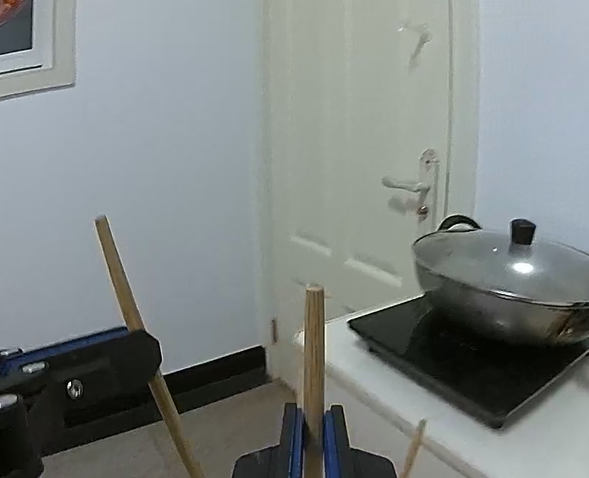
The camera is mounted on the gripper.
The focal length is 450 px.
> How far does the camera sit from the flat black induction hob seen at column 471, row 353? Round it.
54 centimetres
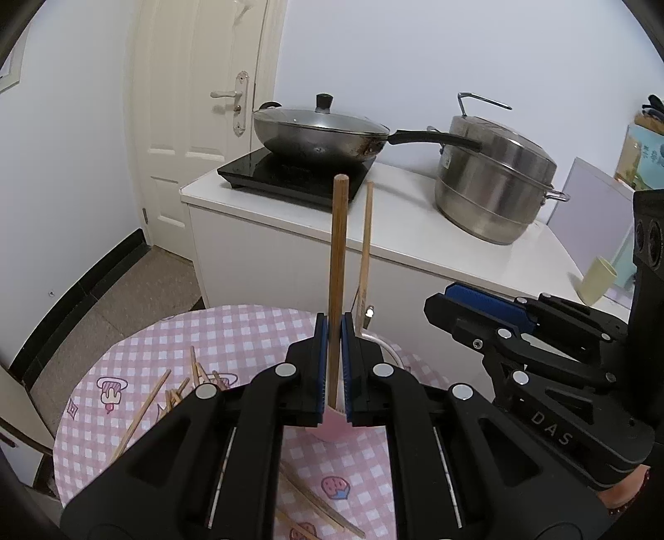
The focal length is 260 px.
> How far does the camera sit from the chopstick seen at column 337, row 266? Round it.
11 centimetres
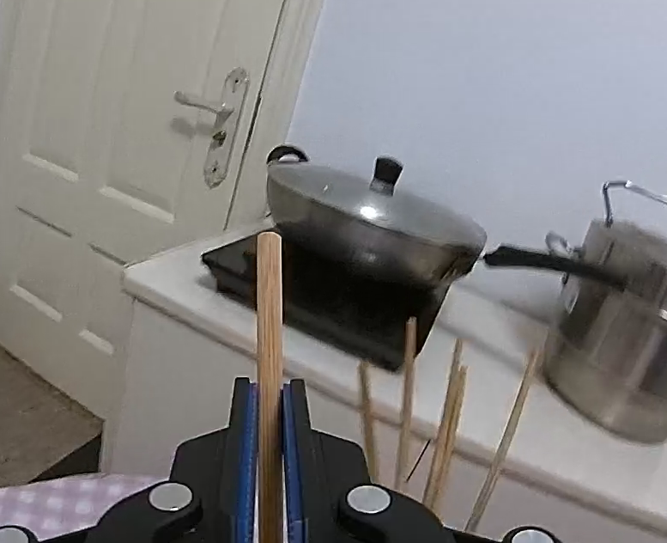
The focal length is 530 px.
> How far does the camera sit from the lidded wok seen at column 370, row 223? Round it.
60 centimetres
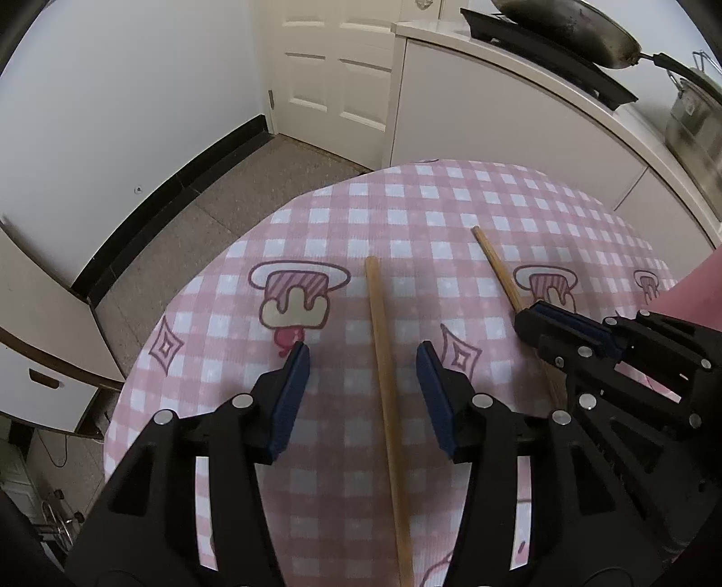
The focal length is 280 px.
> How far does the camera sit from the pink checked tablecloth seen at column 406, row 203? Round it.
17 centimetres
